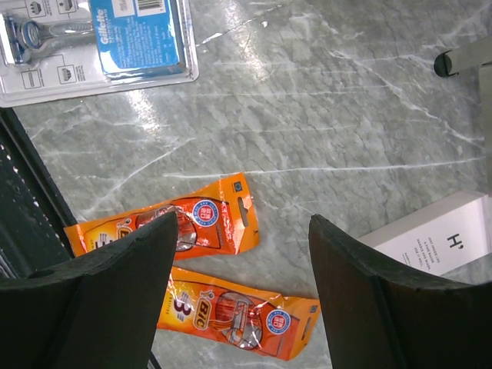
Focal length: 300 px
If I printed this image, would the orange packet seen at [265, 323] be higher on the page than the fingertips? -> no
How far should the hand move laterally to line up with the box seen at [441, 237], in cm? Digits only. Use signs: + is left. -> -18.4
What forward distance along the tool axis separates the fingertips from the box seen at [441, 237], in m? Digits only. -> 0.061
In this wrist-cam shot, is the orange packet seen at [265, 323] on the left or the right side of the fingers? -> right
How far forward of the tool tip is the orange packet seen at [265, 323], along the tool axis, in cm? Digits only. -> 0.5
